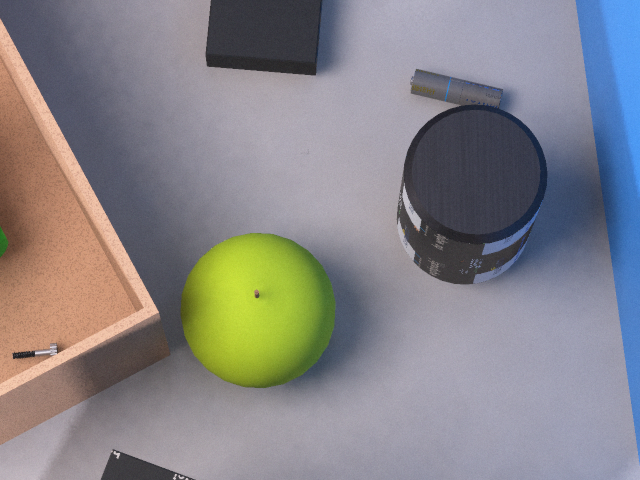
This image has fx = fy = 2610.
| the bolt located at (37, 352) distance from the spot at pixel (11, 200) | 0.09 metres. |
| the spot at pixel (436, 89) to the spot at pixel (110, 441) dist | 0.26 metres. |
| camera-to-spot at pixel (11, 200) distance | 1.45 metres. |
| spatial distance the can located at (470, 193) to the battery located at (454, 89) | 0.13 metres. |
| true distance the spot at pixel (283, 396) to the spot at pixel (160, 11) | 0.23 metres. |
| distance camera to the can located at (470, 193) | 1.34 metres. |
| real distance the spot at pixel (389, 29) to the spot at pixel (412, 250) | 0.14 metres. |
